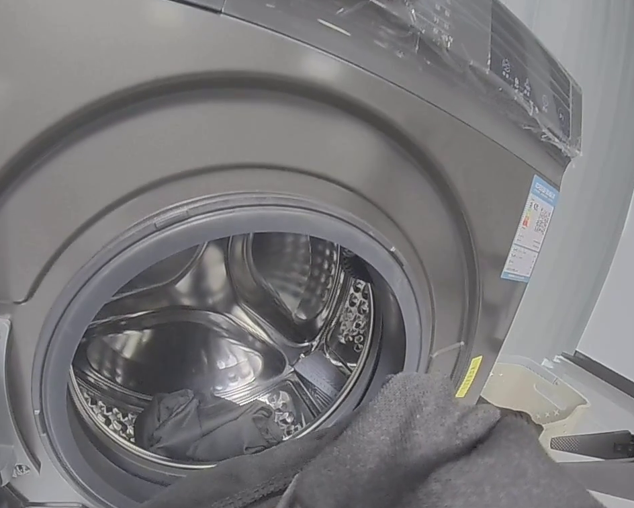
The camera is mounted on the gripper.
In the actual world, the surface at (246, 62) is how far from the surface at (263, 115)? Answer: The vector from the surface at (246, 62) to the surface at (263, 115) has a length of 0.032 meters.
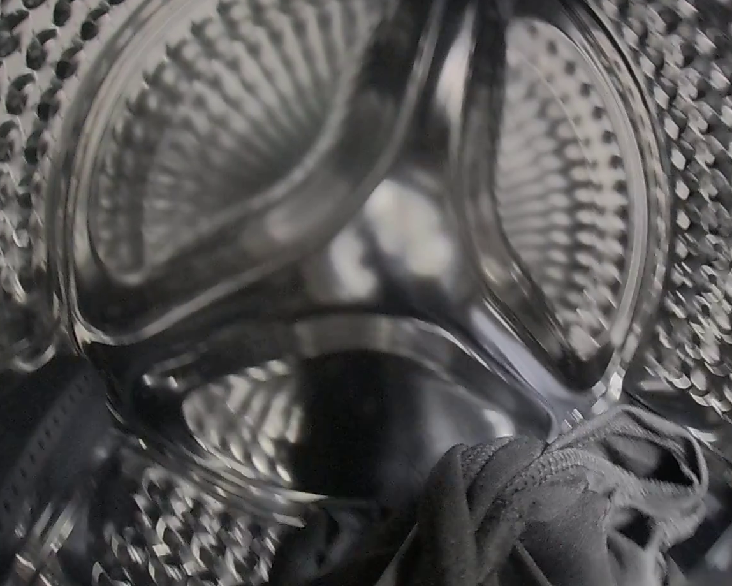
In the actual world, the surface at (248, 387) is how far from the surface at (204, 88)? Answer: The vector from the surface at (248, 387) to the surface at (204, 88) has a length of 0.210 meters.
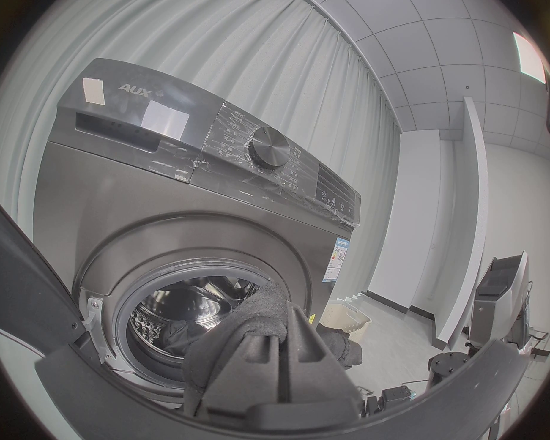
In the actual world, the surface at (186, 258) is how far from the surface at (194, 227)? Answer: The vector from the surface at (186, 258) to the surface at (194, 227) has a length of 0.043 meters.
